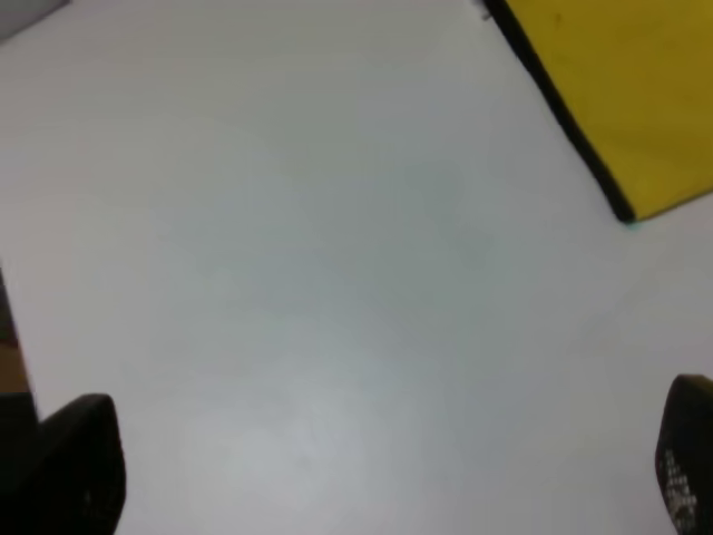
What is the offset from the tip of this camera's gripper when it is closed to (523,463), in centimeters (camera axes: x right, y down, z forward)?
(8.6, 7.7, 25.4)

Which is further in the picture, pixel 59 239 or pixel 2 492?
pixel 59 239

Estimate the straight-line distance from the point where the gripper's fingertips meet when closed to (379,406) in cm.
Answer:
28.5

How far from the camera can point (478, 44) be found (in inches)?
18.56

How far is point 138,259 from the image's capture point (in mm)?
478

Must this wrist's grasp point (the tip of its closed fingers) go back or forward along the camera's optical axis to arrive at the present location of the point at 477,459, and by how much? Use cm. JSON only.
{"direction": "forward", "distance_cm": 25.9}

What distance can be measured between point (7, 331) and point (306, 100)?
0.270 m

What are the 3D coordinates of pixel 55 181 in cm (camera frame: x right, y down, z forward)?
(-23.6, -6.9, 52.4)

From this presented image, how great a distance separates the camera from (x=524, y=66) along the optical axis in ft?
1.504

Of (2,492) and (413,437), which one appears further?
(413,437)

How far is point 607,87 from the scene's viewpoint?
434 millimetres

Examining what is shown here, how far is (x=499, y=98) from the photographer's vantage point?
455mm

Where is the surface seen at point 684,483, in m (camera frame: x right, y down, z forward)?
(0.054, 0.036, 0.115)

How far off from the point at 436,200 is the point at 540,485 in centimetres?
18.4

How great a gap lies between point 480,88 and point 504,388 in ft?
0.664

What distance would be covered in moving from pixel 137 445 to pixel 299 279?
0.146 meters

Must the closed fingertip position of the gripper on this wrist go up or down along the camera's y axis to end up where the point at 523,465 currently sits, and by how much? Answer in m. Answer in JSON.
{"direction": "down", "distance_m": 0.078}

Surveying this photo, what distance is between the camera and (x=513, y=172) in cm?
44.0

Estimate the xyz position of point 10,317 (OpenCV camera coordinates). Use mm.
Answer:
(-253, 33, 490)

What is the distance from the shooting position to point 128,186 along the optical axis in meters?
0.504

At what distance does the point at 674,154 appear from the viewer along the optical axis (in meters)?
0.415

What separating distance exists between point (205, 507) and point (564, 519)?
20.5 centimetres

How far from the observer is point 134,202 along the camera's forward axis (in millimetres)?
498

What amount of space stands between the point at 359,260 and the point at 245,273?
0.078m

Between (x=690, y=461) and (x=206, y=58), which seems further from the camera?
(x=206, y=58)
